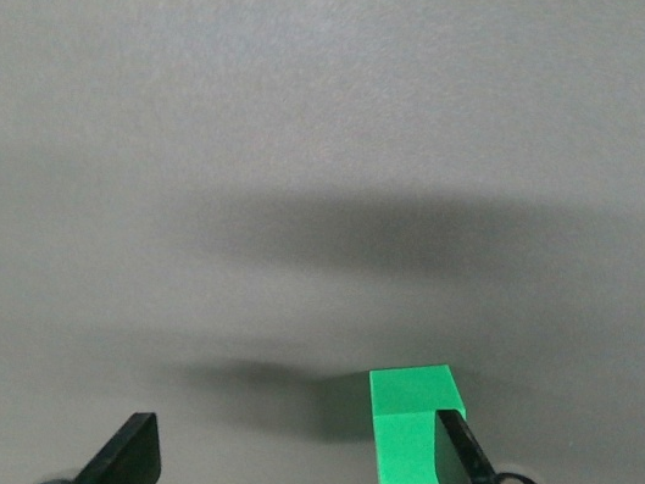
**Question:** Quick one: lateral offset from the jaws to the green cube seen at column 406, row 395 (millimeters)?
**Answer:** Right: 42 millimeters

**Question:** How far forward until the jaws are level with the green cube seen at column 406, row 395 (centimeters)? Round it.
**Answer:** 3 centimeters

